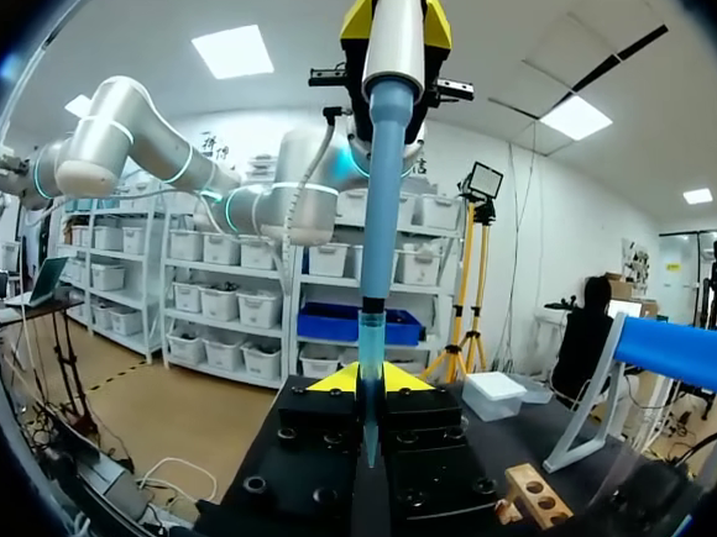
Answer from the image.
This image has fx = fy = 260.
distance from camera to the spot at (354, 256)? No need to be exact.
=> It's 74 inches away.
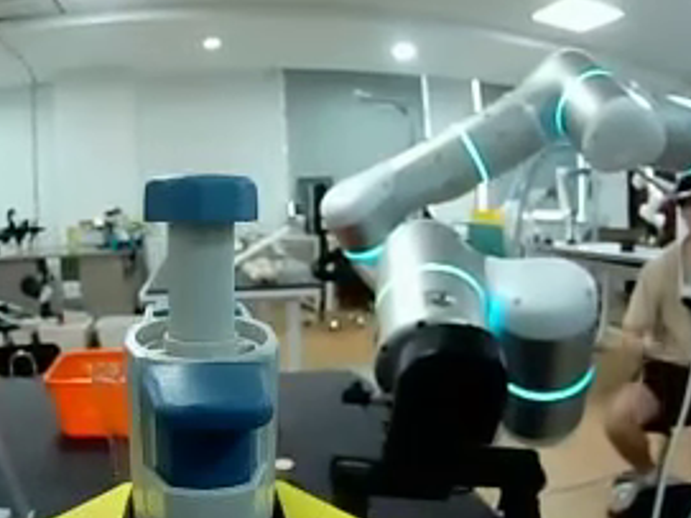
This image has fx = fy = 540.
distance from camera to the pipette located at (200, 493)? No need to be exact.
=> It's 4 inches away.
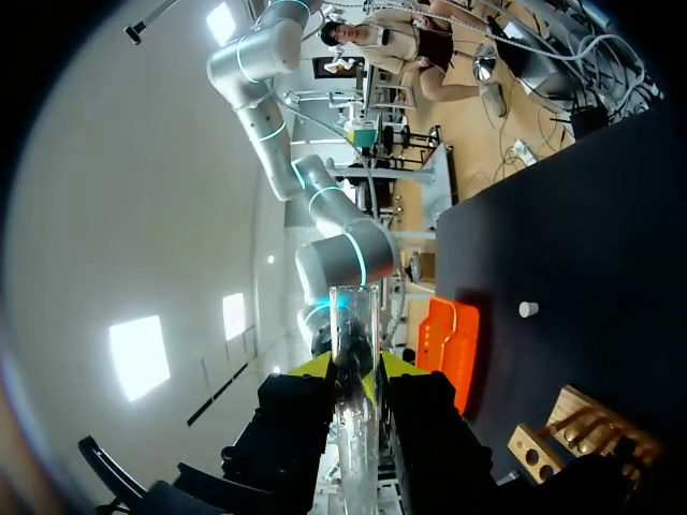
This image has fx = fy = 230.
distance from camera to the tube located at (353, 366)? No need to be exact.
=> It's 5 inches away.
